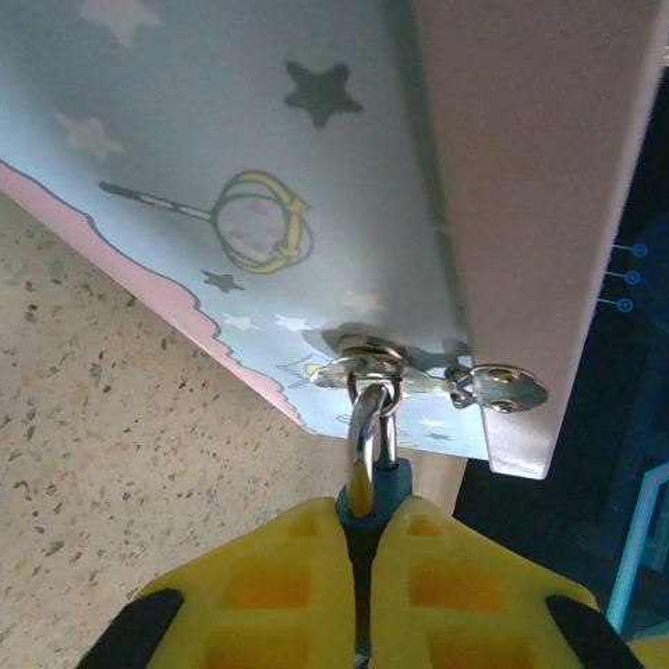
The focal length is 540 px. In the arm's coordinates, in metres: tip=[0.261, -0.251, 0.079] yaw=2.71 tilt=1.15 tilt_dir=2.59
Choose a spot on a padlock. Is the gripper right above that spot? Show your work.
Padlock: pixel (393, 485)
Going straight down, the gripper lands at: (73, 417)
Offset right in the image ≈ 0.005 m
Offset up in the image ≈ 0.008 m, after correcting for the viewing angle (in raw pixels, the point is below the landing spot)
Image right, in the arm's axes = (cos(yaw), sin(yaw)) = (cos(2.71), sin(2.71)) = (-0.908, 0.418)
Image up, in the arm's axes = (-sin(yaw), cos(yaw)) = (-0.418, -0.908)
Move = offset right * image right + offset up * image up = 0.005 * (-0.908, 0.418) + 0.008 * (-0.418, -0.908) = (-0.008, -0.005) m
Target = tip + move = (0.261, -0.251) + (-0.008, -0.005) = (0.253, -0.256) m
Distance to move = sqrt((-0.008)^2 + (-0.005)^2) = 0.009 m
Lined up (within 0.02 m)? 0.009 < 0.02, so yes
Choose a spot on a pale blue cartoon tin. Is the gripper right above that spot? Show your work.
Pale blue cartoon tin: pixel (244, 166)
Going straight down, the gripper lands at: (73, 417)
Offset right in the image ≈ -0.005 m, after correcting for the viewing angle (in raw pixels, the point is right of the landing spot)
Offset up in the image ≈ 0.063 m
Image right, in the arm's axes = (cos(yaw), sin(yaw)) = (cos(2.71), sin(2.71)) = (-0.908, 0.418)
Image up, in the arm's axes = (-sin(yaw), cos(yaw)) = (-0.418, -0.908)
Move = offset right * image right + offset up * image up = -0.005 * (-0.908, 0.418) + 0.063 * (-0.418, -0.908) = (-0.022, -0.059) m
Target = tip + move = (0.261, -0.251) + (-0.022, -0.059) = (0.239, -0.310) m
Distance to move = sqrt((-0.022)^2 + (-0.059)^2) = 0.063 m
Lined up (within 0.02 m)? 0.063 >= 0.02, so no
